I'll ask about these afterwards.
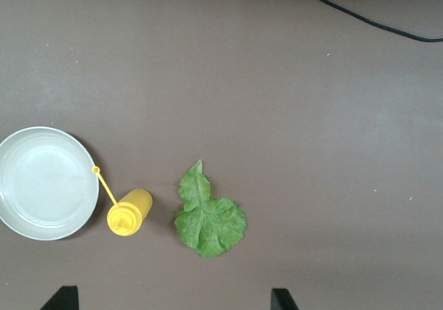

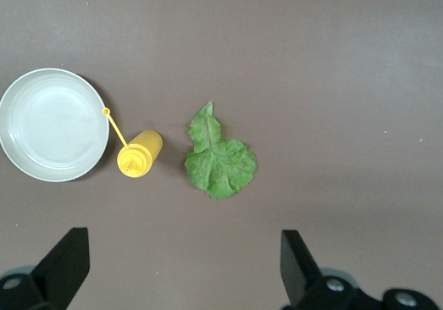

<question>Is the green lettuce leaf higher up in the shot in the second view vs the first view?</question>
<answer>yes</answer>
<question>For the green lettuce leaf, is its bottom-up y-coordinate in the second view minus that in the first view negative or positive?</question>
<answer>positive</answer>
